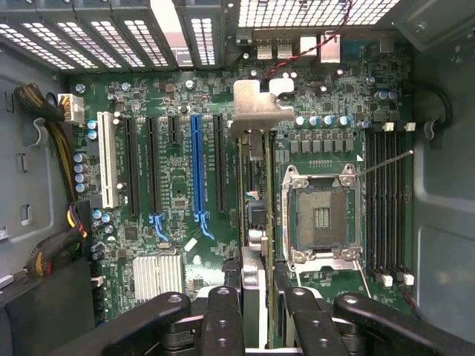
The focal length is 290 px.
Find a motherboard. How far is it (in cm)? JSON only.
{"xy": [175, 188], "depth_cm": 27.5}
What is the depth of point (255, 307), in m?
0.120
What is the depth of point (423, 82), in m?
0.264
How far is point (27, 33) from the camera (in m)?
0.184
